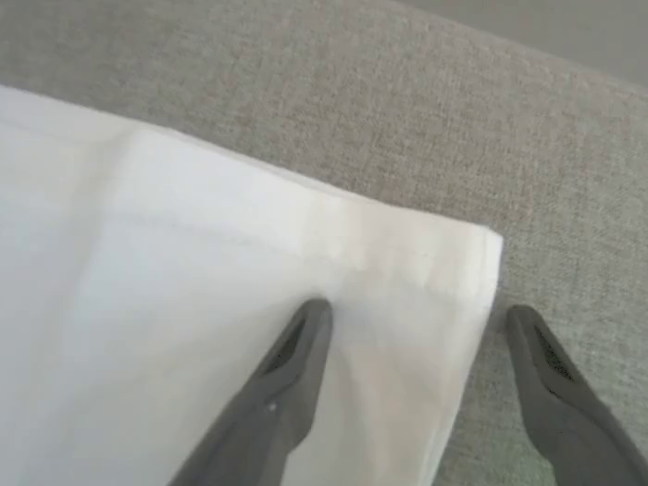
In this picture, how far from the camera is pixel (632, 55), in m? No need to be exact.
0.45 m

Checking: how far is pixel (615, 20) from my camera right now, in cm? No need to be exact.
46 cm

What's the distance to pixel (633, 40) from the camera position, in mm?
453 mm

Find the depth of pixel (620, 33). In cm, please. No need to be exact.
46 cm

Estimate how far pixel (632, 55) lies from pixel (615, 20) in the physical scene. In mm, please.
42 mm

